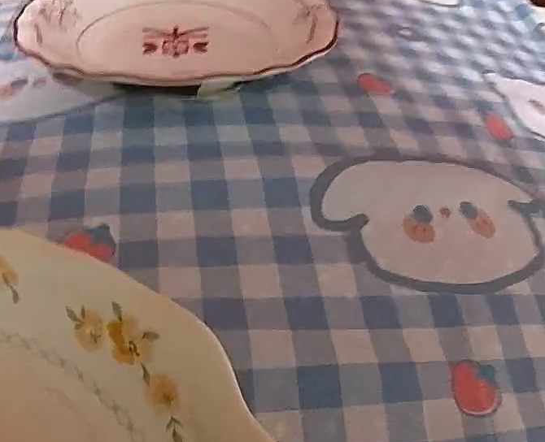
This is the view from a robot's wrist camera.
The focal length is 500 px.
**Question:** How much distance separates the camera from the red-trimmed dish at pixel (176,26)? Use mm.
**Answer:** About 298mm from the camera.

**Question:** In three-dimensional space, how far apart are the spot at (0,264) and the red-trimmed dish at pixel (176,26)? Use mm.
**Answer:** Approximately 220mm.

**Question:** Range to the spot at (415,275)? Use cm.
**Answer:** Looks like 19.8cm.

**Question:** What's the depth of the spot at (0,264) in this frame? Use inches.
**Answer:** Its depth is about 5.0in.

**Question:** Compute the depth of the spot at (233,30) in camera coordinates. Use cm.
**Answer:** The camera is 29.9cm from the spot at (233,30).

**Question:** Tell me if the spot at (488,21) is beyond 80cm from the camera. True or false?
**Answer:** false

